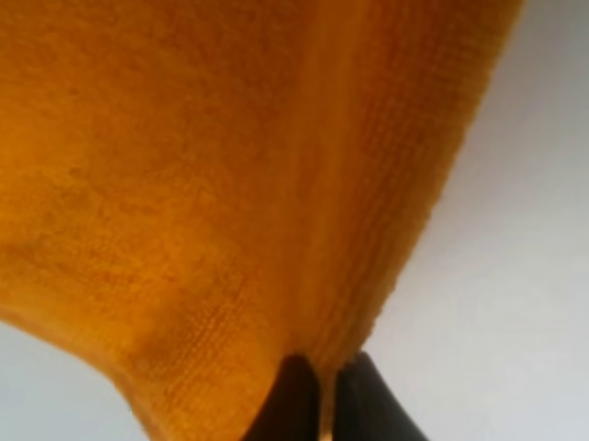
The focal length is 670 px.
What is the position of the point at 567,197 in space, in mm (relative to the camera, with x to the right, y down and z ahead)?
(50, -4, 125)

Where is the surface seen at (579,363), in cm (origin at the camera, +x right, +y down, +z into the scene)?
(5.8, 2.9, 13.9)

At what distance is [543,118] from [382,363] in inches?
2.59

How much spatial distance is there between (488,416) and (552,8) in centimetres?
8.7

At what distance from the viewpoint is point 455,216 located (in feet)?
0.445

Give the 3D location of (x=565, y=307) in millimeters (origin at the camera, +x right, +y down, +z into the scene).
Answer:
(54, 17, 134)

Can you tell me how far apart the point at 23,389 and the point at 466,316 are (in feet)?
0.402

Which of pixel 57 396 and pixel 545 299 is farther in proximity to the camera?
pixel 57 396

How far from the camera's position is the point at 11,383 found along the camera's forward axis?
0.186 m

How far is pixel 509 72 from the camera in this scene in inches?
4.80

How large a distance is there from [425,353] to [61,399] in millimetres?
102

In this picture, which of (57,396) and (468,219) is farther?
(57,396)

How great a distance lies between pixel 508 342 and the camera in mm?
141

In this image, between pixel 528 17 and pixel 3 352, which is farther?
pixel 3 352

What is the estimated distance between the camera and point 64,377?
182mm

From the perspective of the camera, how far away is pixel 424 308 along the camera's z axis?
0.477 ft

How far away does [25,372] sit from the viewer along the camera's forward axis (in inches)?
7.24

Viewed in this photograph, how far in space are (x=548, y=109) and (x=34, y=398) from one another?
0.151 metres

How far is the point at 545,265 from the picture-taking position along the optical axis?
0.132 m

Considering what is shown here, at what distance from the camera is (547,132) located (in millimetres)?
123

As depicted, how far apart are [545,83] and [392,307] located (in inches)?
2.25
